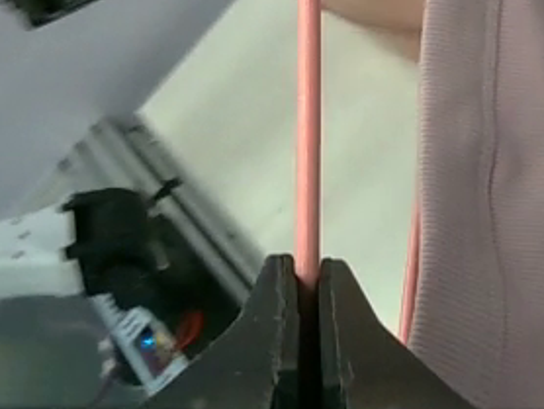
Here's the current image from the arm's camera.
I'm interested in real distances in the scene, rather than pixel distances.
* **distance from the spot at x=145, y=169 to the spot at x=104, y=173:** 6.5 cm
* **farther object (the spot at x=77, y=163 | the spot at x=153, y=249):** the spot at x=77, y=163
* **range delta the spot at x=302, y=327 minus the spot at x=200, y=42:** -80.6 cm
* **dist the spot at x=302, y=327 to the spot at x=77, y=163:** 86.4 cm
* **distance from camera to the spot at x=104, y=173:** 90.1 cm
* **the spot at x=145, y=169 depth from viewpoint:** 86.3 cm
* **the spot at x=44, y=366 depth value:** 82.4 cm
